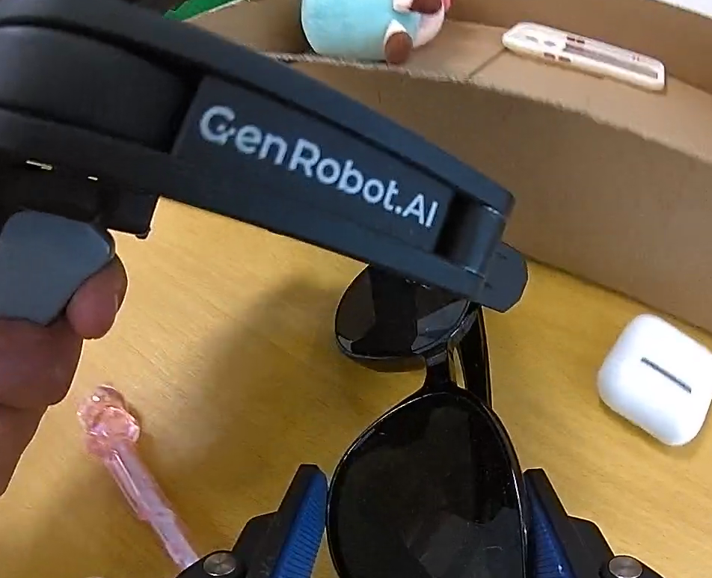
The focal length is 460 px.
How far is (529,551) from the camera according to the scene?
0.086 meters

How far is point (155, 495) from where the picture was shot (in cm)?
13.6

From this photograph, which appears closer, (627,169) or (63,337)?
(63,337)

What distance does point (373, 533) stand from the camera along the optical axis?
10.0 cm

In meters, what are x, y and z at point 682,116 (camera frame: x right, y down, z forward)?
(0.247, -0.149, 0.277)

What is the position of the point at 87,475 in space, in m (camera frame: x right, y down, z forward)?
(-0.108, 0.067, 0.147)

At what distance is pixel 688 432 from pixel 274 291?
0.169 meters

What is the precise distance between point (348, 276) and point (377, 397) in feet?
0.196

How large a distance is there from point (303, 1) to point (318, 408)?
1.020 ft

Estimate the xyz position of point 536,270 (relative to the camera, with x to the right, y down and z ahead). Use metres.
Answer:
(0.076, -0.009, 0.186)

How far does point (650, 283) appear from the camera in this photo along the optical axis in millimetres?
156

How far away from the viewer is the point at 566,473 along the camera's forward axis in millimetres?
126

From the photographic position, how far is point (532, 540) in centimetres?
8.7

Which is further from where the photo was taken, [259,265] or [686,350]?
[259,265]

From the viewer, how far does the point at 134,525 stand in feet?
0.433

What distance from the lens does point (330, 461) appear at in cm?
14.1

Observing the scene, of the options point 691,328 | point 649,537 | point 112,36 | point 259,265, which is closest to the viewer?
point 112,36

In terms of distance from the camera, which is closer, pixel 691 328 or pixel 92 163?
pixel 92 163

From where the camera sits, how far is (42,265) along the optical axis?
7.7cm

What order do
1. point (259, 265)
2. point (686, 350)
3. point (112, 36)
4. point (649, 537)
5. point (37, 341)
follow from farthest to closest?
point (259, 265) → point (686, 350) → point (649, 537) → point (37, 341) → point (112, 36)

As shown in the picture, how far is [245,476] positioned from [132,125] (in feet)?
0.413

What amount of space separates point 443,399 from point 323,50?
1.020ft

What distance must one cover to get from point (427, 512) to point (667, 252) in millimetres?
126
